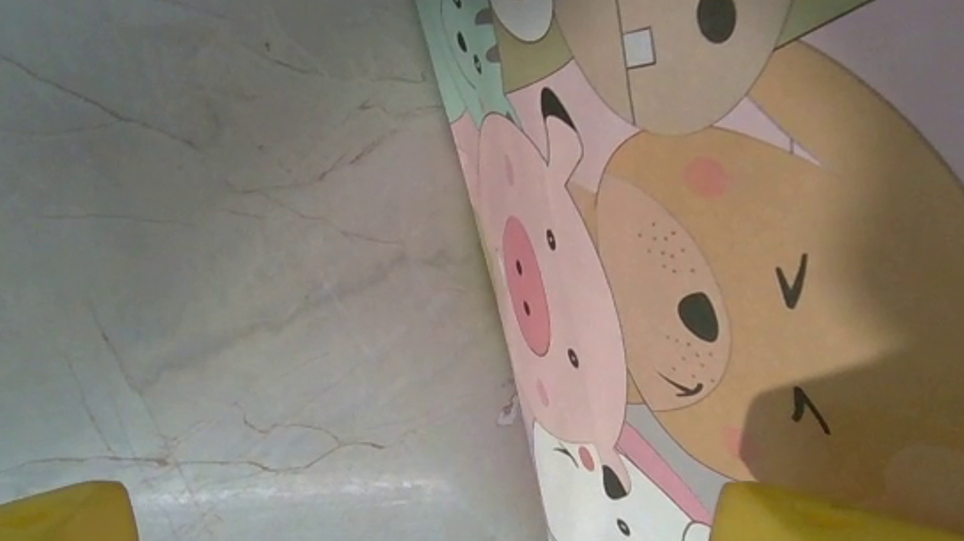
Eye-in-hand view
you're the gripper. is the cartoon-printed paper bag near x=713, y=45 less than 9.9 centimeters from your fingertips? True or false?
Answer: true
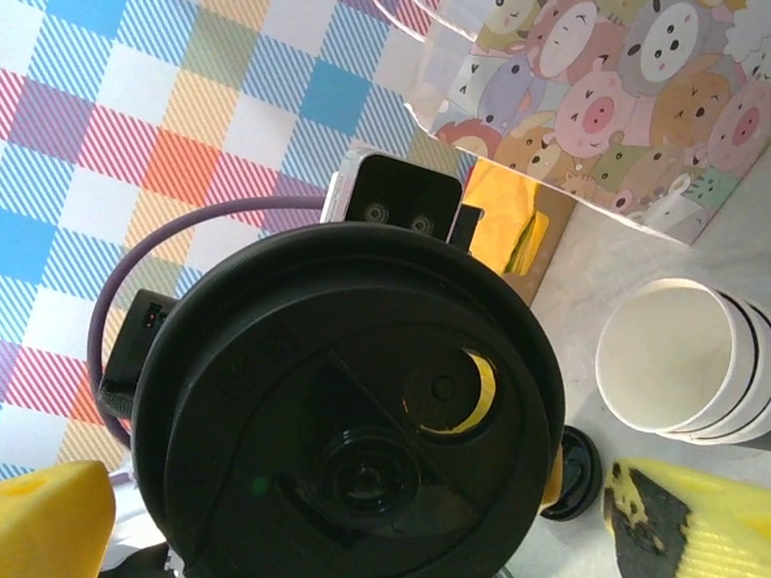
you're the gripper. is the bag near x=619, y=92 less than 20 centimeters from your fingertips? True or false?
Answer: false
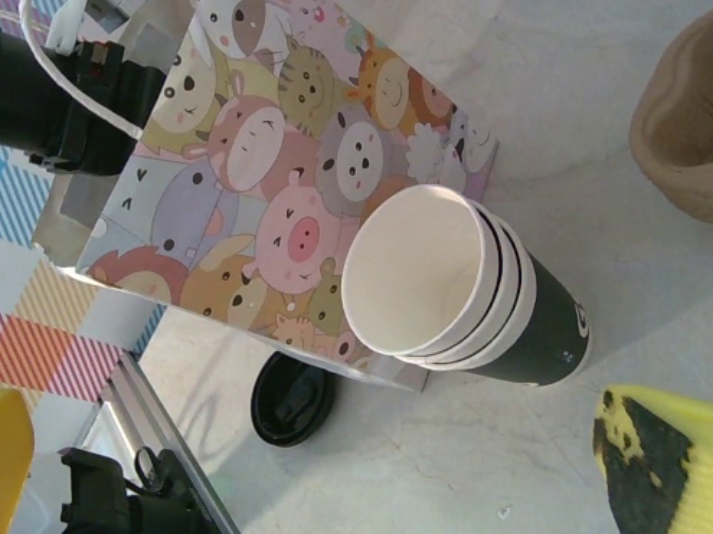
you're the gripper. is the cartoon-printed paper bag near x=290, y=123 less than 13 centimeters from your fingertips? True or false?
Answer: false
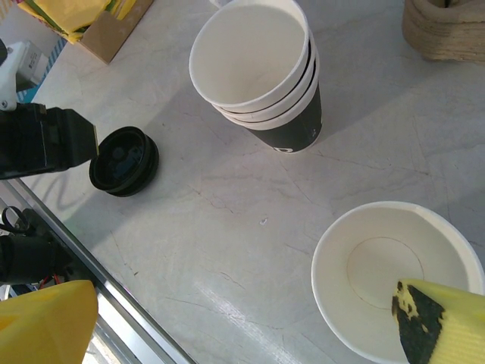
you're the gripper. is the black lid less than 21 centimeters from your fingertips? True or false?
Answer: false
